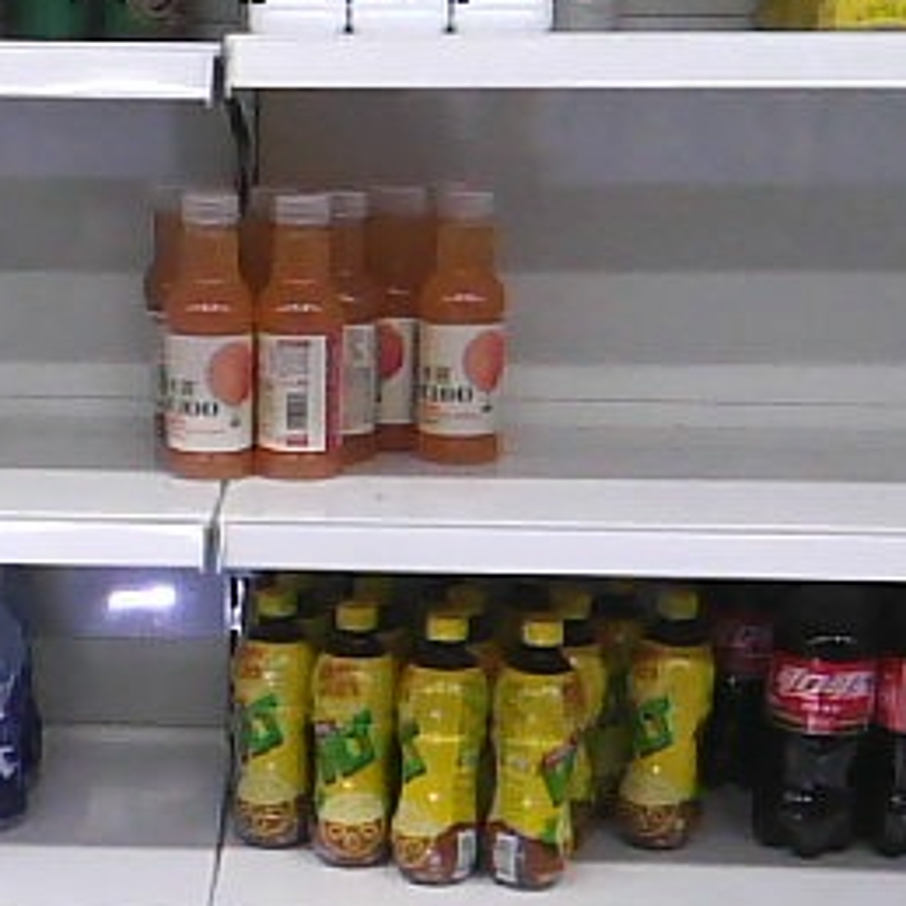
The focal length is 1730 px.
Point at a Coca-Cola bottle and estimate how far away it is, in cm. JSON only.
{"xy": [820, 690], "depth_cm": 130.6}
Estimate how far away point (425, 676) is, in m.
1.102
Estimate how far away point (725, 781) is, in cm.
145.6
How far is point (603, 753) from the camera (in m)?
1.175
